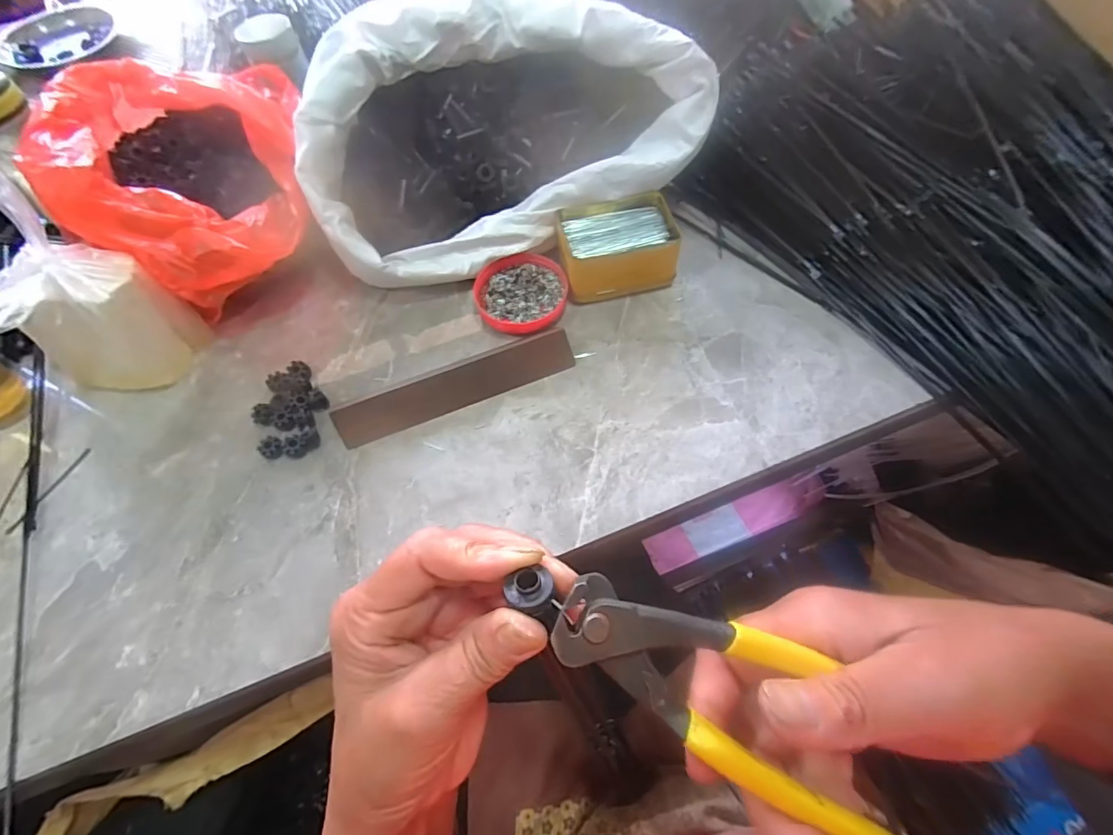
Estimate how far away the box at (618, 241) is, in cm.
50.6
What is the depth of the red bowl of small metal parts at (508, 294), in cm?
50.3
